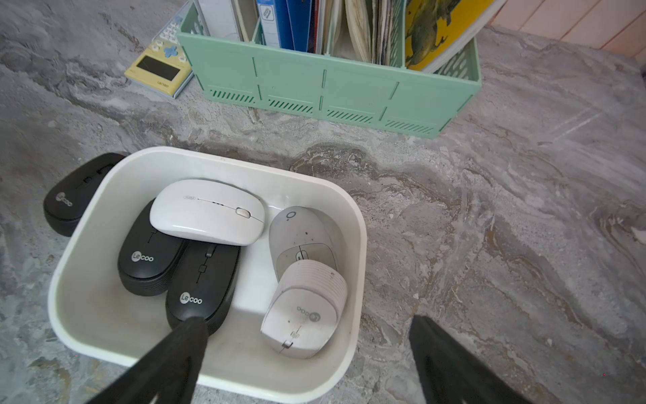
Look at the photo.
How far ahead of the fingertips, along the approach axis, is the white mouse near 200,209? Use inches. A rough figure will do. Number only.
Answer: 5
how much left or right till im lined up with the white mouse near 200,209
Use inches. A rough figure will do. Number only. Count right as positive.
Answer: -4
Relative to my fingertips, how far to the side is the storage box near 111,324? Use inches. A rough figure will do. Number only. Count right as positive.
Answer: -7
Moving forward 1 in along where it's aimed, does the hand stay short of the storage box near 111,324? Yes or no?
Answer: yes
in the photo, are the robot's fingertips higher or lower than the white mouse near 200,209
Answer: lower
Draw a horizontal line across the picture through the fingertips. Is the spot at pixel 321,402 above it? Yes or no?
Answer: no
